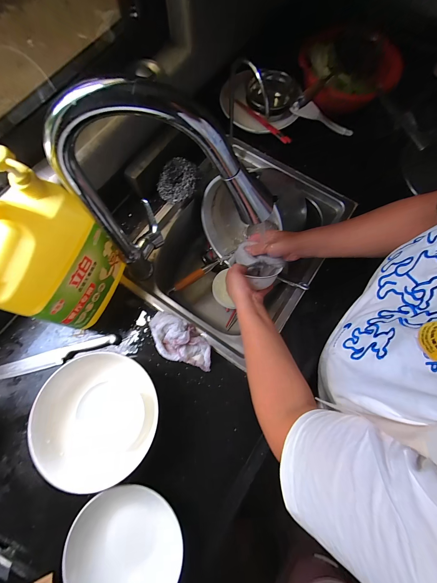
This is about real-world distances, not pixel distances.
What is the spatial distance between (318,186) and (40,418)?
2.512ft

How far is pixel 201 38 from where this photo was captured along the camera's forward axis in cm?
73.1

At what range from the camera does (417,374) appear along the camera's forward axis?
19.0 cm

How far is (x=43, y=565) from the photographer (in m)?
0.40

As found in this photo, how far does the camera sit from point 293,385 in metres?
0.33

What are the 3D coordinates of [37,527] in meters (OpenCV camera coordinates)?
(-0.309, 0.403, 0.425)

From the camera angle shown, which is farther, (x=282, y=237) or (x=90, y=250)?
(x=282, y=237)

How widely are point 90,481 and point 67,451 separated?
0.201 ft

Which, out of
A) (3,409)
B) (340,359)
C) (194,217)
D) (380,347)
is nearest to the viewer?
(380,347)

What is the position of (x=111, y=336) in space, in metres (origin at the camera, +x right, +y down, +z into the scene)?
(-0.220, 0.093, 0.513)

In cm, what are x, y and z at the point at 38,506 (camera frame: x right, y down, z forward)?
(-31.6, 37.7, 43.6)

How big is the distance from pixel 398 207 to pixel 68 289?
538 millimetres

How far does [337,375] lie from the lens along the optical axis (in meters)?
0.27

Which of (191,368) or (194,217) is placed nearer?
(191,368)

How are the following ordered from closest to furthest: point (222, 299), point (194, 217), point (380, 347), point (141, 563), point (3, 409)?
1. point (380, 347)
2. point (141, 563)
3. point (3, 409)
4. point (222, 299)
5. point (194, 217)

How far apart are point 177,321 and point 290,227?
37.4 cm

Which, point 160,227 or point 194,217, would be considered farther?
point 194,217

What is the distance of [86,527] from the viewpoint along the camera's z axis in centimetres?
38.7

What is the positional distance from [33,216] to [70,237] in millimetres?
50

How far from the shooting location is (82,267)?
40.8cm

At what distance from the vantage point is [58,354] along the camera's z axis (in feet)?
1.66

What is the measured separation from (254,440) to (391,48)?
3.275 ft

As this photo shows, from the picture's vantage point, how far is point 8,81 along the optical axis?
0.69m
